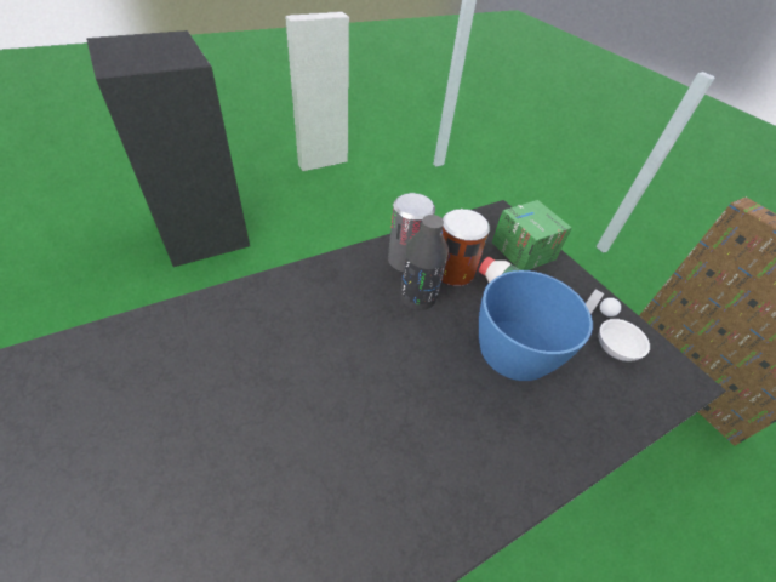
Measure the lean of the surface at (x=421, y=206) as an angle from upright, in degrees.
roughly 90 deg
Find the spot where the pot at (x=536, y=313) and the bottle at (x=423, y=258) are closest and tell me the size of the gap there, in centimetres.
roughly 7.0 centimeters
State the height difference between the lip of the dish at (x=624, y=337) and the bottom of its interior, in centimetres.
roughly 1.4 centimeters
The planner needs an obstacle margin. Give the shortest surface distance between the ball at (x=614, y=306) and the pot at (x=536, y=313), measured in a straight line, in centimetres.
roughly 11.2 centimeters
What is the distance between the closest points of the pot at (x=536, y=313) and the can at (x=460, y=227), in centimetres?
roughly 6.8 centimeters
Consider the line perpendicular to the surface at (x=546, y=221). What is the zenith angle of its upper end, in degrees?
roughly 0 deg
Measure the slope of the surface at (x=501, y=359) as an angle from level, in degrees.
roughly 78 deg
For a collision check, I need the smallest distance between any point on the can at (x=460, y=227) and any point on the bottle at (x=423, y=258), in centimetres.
roughly 2.1 centimeters
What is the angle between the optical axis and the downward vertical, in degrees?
roughly 43 deg
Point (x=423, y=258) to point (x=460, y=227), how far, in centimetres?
roughly 9.7 centimeters
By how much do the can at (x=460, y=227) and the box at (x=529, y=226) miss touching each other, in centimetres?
roughly 7.7 centimeters
